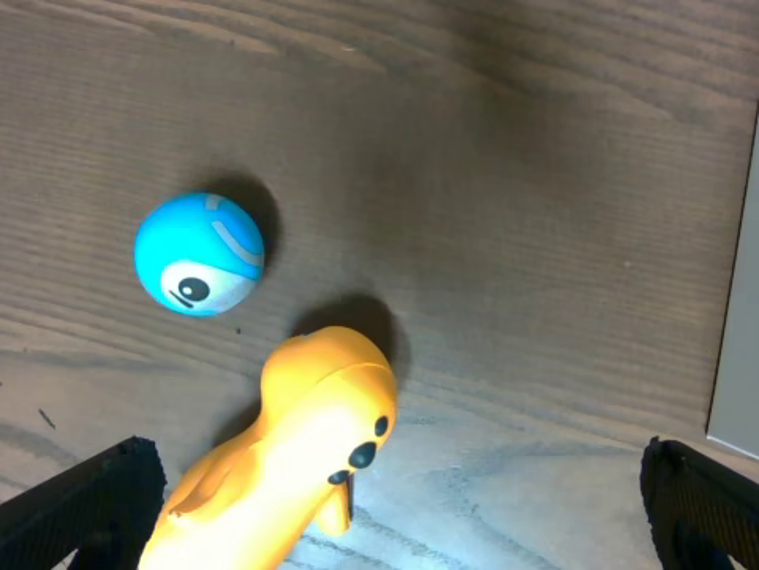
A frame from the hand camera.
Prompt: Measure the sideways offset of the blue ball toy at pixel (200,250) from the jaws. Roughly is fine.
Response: left: 85 millimetres

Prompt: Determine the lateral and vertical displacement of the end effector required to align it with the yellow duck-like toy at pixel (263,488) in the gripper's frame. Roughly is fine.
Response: left: 54 millimetres / down: 96 millimetres

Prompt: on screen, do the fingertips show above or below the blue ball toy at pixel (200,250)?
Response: below

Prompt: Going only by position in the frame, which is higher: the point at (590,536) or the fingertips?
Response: the fingertips

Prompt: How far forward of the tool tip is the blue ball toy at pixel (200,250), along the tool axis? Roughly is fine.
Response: roughly 136 millimetres

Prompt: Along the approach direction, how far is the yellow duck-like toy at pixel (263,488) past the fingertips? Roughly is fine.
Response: roughly 82 millimetres

